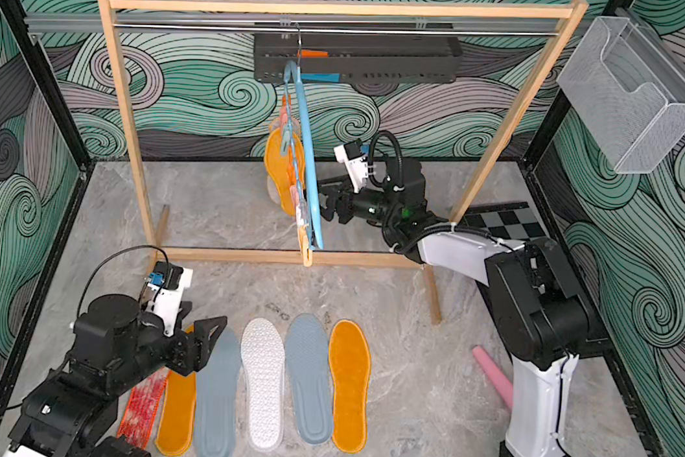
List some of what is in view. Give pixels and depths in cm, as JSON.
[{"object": "white insole", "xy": [263, 354], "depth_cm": 89.7}]
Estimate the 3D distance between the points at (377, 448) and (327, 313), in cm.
26.0
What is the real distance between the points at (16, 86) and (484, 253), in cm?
95.7
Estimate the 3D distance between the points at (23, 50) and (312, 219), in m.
0.80
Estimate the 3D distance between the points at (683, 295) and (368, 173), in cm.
57.7
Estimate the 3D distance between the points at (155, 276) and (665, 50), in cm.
92.4
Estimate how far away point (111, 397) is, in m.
0.52
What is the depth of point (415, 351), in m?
0.91
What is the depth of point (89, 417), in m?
0.49
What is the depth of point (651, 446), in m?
0.82
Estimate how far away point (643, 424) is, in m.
0.87
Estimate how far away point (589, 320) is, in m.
0.55
